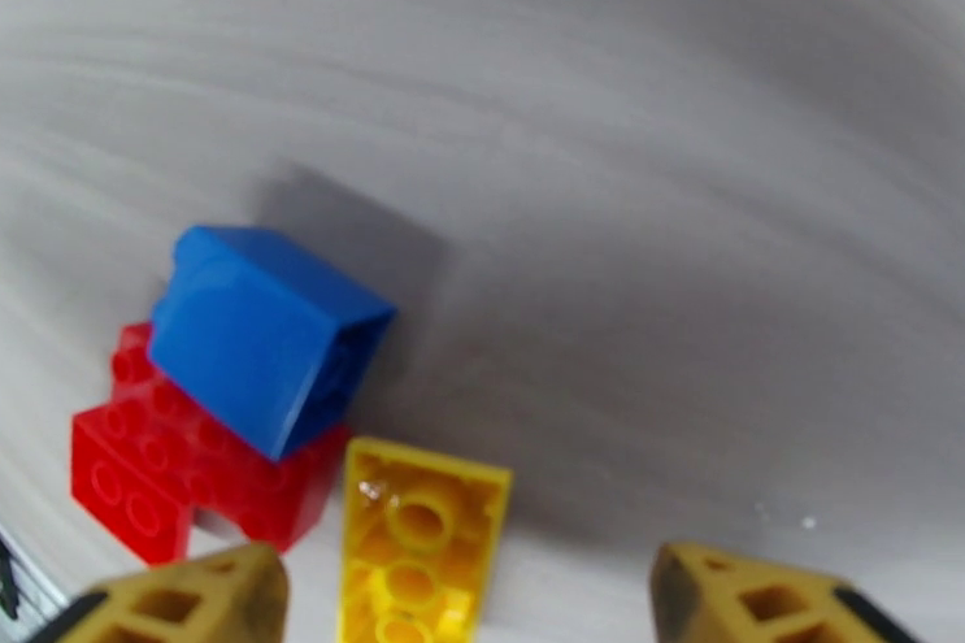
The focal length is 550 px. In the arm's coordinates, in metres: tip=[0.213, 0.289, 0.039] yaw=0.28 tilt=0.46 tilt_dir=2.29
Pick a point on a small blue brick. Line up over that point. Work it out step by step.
Small blue brick: pixel (268, 337)
Where the gripper would land: (496, 549)
Error right in the picture ~ -0.038 m
Error up in the picture ~ 0.044 m
Picture right, in the arm's axes = (cos(yaw), sin(yaw)) = (cos(0.28), sin(0.28)) = (0.961, 0.276)
Picture up, in the arm's axes = (-sin(yaw), cos(yaw)) = (-0.276, 0.961)
Move = error right * picture right + error up * picture up = -0.038 * (0.961, 0.276) + 0.044 * (-0.276, 0.961) = (-0.049, 0.032) m
Target = tip + move = (0.213, 0.289) + (-0.049, 0.032) = (0.164, 0.321) m
Distance to move = sqrt((-0.049)**2 + 0.032**2) = 0.059 m
Lined up before moving (within 0.02 m)? 0.059 >= 0.02, so no
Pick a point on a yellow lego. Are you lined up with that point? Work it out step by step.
Yellow lego: pixel (422, 509)
Where the gripper would land: (496, 549)
Error right in the picture ~ -0.016 m
Error up in the picture ~ 0.007 m
Picture right, in the arm's axes = (cos(yaw), sin(yaw)) = (cos(0.28), sin(0.28)) = (0.961, 0.276)
Picture up, in the arm's axes = (-sin(yaw), cos(yaw)) = (-0.276, 0.961)
Move = error right * picture right + error up * picture up = -0.016 * (0.961, 0.276) + 0.007 * (-0.276, 0.961) = (-0.017, 0.002) m
Target = tip + move = (0.213, 0.289) + (-0.017, 0.002) = (0.196, 0.291) m
Distance to move = sqrt((-0.017)**2 + 0.002**2) = 0.017 m
Lined up (within 0.02 m)? 0.017 < 0.02, so yes
